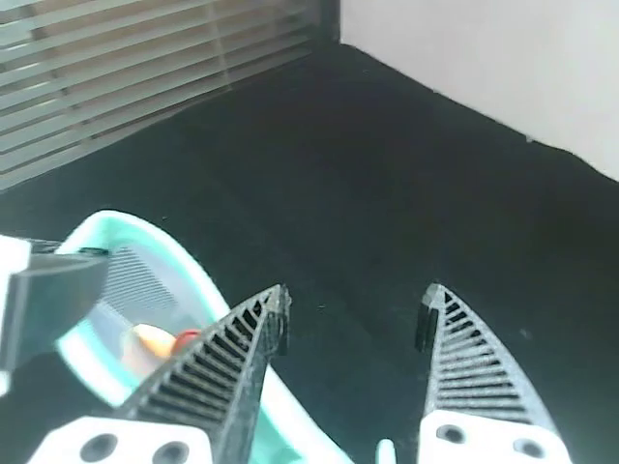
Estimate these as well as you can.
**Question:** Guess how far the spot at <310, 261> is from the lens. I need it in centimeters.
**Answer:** It's 44 centimeters away.

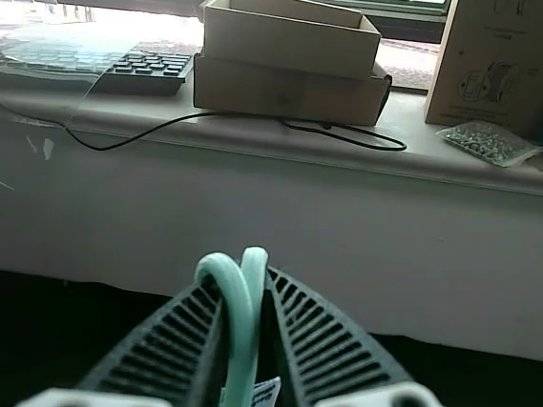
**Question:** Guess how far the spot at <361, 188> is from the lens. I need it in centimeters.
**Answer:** It's 43 centimeters away.

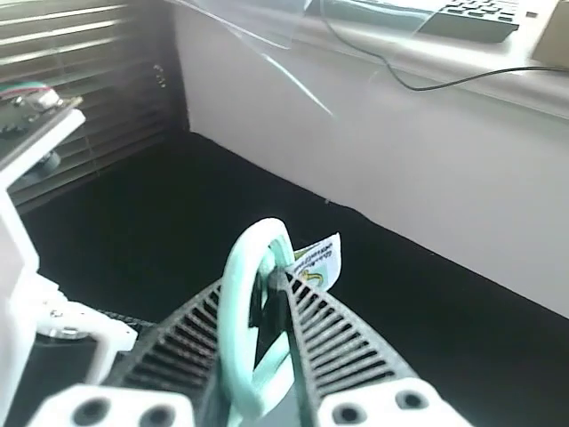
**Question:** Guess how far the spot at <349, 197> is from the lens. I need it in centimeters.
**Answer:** It's 63 centimeters away.

